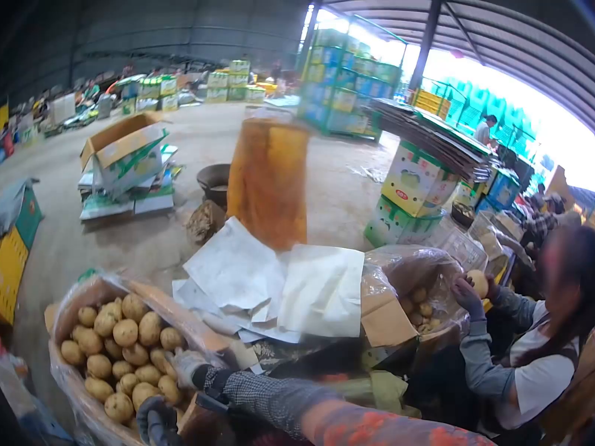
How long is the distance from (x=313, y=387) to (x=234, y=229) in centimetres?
65.2

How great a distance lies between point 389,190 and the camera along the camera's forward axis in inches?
53.77

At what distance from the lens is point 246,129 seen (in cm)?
70.9

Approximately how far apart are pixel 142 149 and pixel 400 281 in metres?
1.463

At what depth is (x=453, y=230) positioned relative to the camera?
48.53 inches

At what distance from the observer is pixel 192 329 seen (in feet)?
1.569

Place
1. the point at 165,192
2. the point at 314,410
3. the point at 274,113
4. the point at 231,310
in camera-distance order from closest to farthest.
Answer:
the point at 314,410
the point at 231,310
the point at 274,113
the point at 165,192

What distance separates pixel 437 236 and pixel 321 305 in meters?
0.943

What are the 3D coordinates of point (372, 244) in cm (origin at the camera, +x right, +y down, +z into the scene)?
(46.3, 13.1, 136.6)

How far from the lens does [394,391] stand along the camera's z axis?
44.2 cm

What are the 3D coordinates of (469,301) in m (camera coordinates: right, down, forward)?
(0.788, 0.365, 0.791)

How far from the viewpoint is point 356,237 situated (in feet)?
4.576

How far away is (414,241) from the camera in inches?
46.37

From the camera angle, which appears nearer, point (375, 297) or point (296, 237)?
point (375, 297)

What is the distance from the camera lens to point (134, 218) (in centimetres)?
109.4

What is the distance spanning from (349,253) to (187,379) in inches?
27.13

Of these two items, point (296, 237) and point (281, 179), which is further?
point (296, 237)

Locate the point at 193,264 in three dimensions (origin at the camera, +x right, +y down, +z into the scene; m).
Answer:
(-0.374, 0.147, 0.755)

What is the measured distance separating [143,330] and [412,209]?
1.430 meters

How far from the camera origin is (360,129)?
119.17 inches

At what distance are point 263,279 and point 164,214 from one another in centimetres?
87.4

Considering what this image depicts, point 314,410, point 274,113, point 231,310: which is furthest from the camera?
point 274,113

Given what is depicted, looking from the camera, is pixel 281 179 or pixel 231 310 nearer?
pixel 231 310
